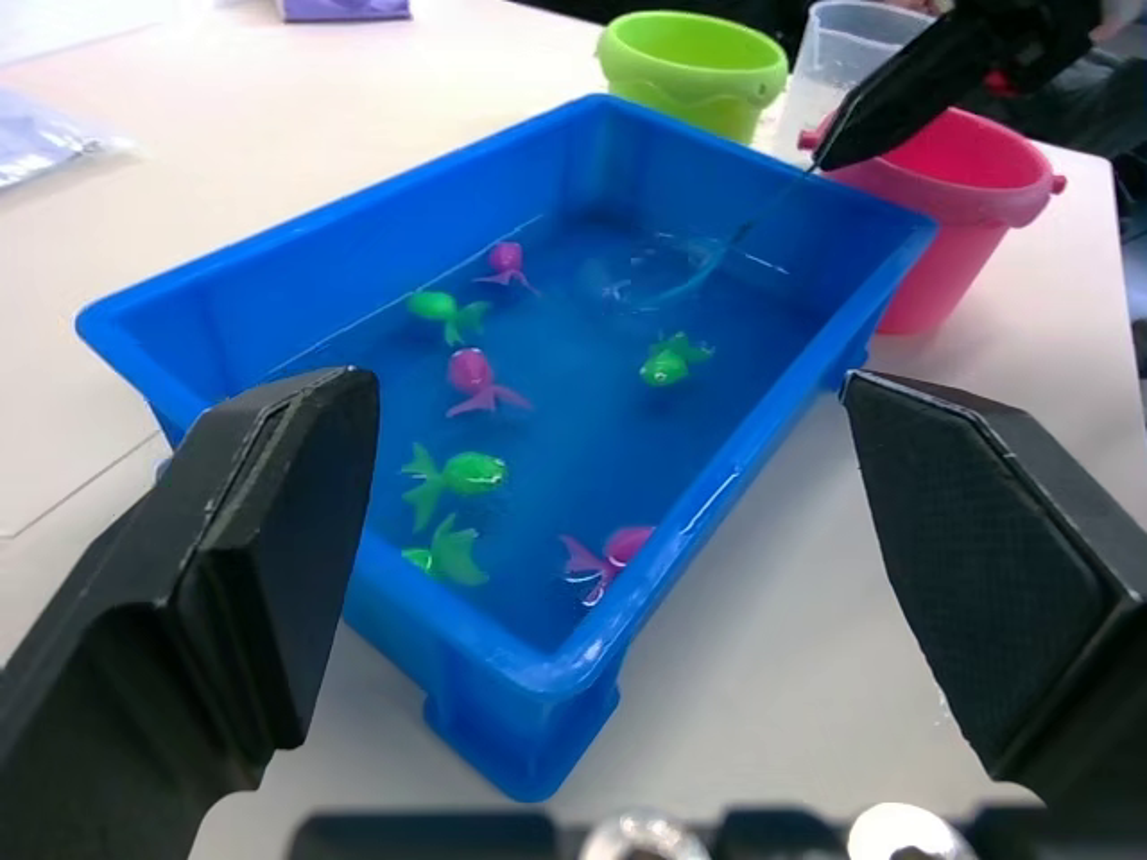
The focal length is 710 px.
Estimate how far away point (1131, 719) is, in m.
0.056
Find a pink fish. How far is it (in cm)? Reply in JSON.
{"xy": [468, 371], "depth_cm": 28.2}
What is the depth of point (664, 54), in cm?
45.1
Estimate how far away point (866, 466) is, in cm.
9.4
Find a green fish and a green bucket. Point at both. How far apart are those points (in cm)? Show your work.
Green fish: at (432, 305), depth ≈ 31.0 cm
Green bucket: at (694, 85), depth ≈ 37.4 cm
Offset in the image plane ≈ 18.2 cm
Depth offset = 37.4 − 31.0 = 6.4 cm
Distance = √(offset in the image plane² + depth offset²) = √(18.2² + 6.4²) = 19.3 cm
